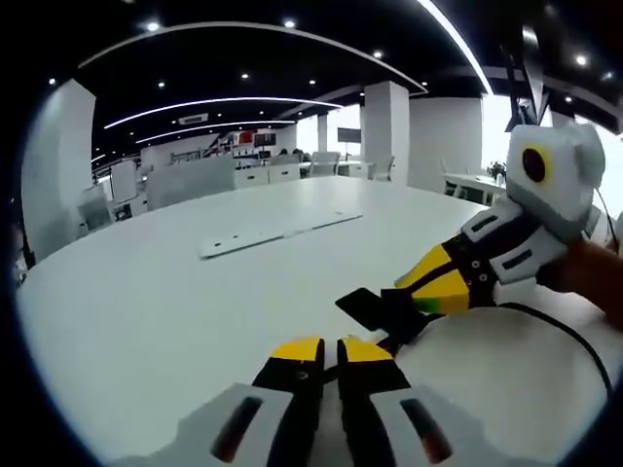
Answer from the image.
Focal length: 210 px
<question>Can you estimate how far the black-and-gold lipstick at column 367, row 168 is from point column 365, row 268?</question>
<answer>Not found.</answer>
<question>Compute the norm of the vector from point column 385, row 98 to the long flat white strip at column 276, row 233.</question>
<answer>~453 cm.</answer>
<question>In the actual world, point column 199, row 102 is how far from point column 320, row 305?</question>
<answer>~562 cm.</answer>
